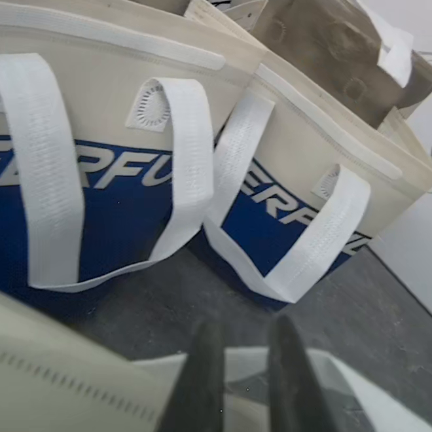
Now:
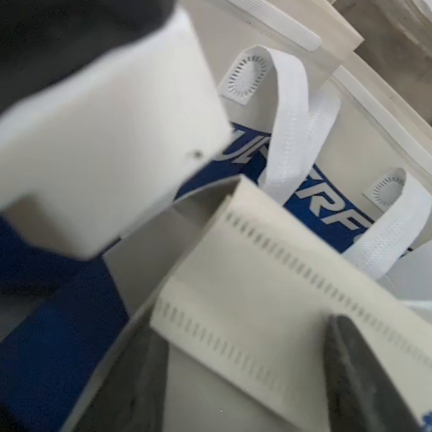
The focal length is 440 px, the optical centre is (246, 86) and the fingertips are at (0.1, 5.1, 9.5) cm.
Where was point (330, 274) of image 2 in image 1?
[73, 370]
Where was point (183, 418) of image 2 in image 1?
out of view
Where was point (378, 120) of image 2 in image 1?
[312, 118]
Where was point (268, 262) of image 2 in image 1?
[3, 369]
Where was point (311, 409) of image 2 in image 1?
out of view
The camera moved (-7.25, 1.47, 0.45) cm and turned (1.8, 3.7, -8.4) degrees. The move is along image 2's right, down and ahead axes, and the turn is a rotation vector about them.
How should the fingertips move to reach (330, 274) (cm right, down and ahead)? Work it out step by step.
In image 1: (73, 370)
Lens distortion: small
Corrected for the turn = (73, 370) rotated by (-1.8, -3.7, 8.4) degrees = (-8, 367)
Disparity in x = -8 - 330 = -338 px
Pixels from centre = -8 - 246 = -254 px
Depth = (focal length * move right - pixels from centre * move ahead) / disparity = (440 * (-7.25) - (-254) * 0.45) / (-338) = (-3190 - (-114.3)) / (-338) = -3075.7 / (-338) = 9.1 cm
Right of the camera: about 1.7 cm
Down from the camera: about 3.6 cm
Offset = (right, down, depth) - fingertips = (1.7, 3.6, 9.1) - (0.1, 5.1, 9.5) = (1.6, -1.5, -0.4) cm
Between the fingers? maybe
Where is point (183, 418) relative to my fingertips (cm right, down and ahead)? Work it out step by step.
In image 1: out of view, so can't triangulate
Depth: about 8.6 cm
Right of the camera: about -1.2 cm
Down from the camera: about 6.1 cm
Offset = (right, down, depth) - fingertips = (-1.2, 6.1, 8.6) - (0.1, 5.1, 9.5) = (-1.3, 1.0, -0.9) cm
Between the fingers? yes
